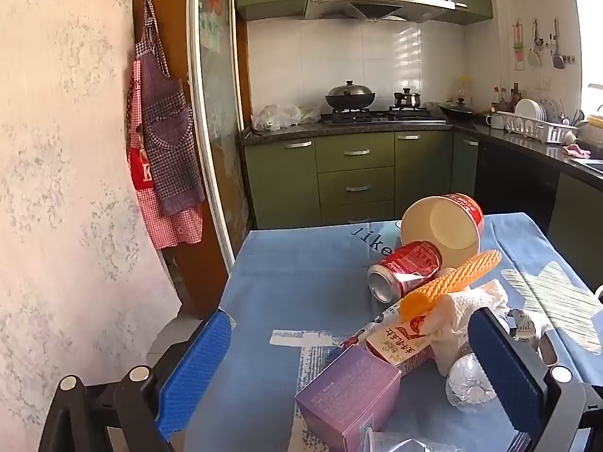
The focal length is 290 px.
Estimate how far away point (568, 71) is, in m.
1.116
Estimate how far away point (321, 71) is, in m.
1.867
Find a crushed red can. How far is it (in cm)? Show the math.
Pixel: (414, 263)
Edge pixels: (371, 290), (438, 249)
Size in the image = √((438 − 371)² + (290 − 249)²) = 79 px
True size ≈ 12.0 cm
Distance from the camera = focal length × true size / size in the image = 290 × 12.0 / 79 = 44.1 cm
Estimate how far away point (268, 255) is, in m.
0.528
